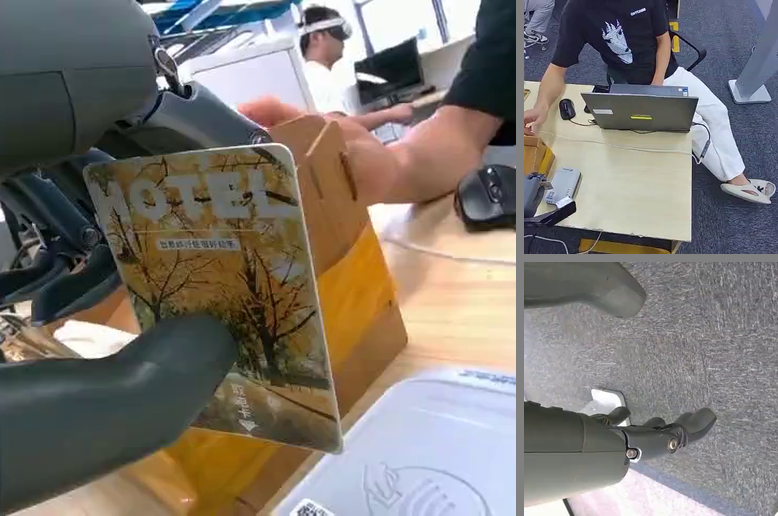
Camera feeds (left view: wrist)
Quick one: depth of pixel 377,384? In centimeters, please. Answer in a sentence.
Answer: Relative to the camera, pixel 377,384 sits at a depth of 24.5 centimeters.
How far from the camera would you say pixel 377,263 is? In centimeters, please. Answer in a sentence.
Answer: In camera coordinates, pixel 377,263 has a depth of 24.9 centimeters.
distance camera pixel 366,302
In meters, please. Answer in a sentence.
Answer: Pixel 366,302 is at a depth of 0.243 meters.
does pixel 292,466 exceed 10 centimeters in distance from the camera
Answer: Yes.
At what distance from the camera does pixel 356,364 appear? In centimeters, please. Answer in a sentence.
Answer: From the lens, pixel 356,364 is about 23.9 centimeters away.
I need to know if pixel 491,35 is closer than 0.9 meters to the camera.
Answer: Yes.
